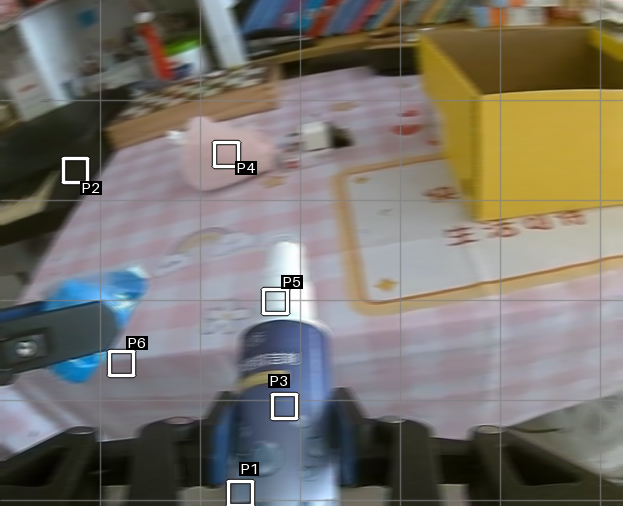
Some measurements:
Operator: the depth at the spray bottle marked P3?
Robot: 12.0 cm.
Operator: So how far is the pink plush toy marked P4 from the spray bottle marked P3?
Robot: 39.6 cm.
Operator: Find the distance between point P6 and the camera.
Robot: 34.1 cm.
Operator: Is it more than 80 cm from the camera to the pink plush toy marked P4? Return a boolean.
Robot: False
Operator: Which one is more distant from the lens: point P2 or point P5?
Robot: Point P2.
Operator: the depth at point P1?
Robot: 10.8 cm.
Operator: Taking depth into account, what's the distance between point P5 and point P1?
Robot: 6.4 cm.
